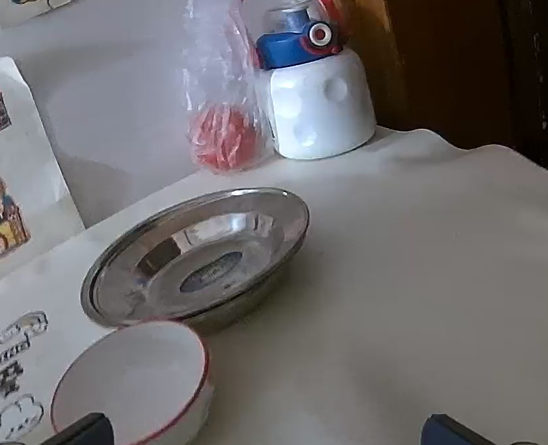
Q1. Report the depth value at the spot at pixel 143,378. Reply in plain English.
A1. The spot at pixel 143,378 is at a depth of 242 mm.

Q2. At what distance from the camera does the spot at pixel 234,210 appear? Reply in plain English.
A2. The depth of the spot at pixel 234,210 is 375 mm.

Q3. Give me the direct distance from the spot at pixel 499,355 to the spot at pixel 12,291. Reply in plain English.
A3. Measured in 3D, the distance from the spot at pixel 499,355 to the spot at pixel 12,291 is 434 mm.

